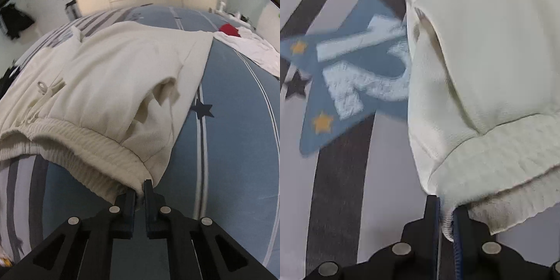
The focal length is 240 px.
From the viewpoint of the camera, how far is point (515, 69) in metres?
0.154

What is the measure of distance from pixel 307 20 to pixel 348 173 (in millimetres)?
150

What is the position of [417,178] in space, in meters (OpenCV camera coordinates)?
(-0.002, 0.023, 0.144)

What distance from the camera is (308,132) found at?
0.498 ft

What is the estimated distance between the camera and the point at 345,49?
0.566 ft

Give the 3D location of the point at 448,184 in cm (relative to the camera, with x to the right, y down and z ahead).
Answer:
(1.5, 2.3, 12.2)

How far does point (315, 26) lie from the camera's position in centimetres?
18.2

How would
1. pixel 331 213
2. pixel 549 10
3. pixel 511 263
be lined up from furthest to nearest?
pixel 549 10 > pixel 331 213 > pixel 511 263

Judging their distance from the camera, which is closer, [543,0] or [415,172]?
[415,172]

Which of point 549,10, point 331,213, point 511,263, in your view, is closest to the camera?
point 511,263

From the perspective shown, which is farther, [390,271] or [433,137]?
[433,137]

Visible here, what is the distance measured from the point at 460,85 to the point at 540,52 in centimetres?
8.0

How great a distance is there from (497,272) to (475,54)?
13.6cm

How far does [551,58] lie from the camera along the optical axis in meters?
0.164

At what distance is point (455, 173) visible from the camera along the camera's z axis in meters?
0.126

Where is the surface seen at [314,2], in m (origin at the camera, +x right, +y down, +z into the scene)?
(-0.109, -0.135, 0.192)

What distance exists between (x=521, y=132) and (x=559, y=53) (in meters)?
0.092

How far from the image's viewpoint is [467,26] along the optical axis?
15.9 cm

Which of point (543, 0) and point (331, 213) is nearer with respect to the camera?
point (331, 213)

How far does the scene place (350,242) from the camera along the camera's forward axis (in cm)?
13.1

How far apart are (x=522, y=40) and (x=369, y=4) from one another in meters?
0.138

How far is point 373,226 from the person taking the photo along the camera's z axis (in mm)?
135

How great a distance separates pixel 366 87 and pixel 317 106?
0.125 ft
